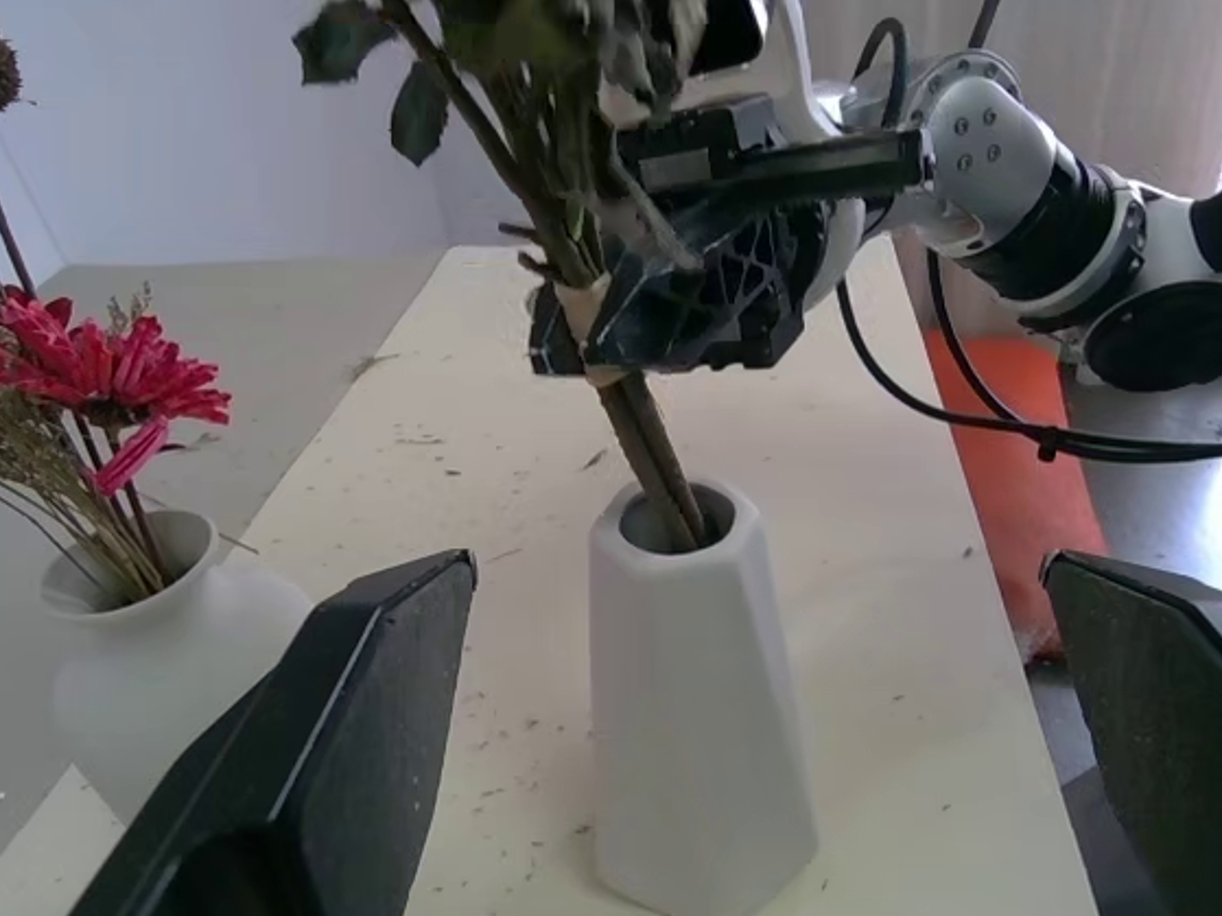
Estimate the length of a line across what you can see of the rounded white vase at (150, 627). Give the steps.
Physical span ≈ 6.5 cm
Edge pixels: (57, 728), (226, 545)
Apparent span = √((226 - 57)² + (728 - 545)²) = 249 px
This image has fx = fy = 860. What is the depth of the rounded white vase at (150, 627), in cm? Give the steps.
Depth = focal length · physical span / apparent span = 860 · 6.5 / 249 = 22.4 cm
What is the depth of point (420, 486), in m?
0.48
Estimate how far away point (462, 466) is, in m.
0.50
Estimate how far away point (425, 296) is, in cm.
70.3
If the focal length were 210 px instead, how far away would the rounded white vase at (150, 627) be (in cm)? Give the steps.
Depth = focal length · physical span / apparent span = 210 · 6.5 / 249 = 5.5 cm
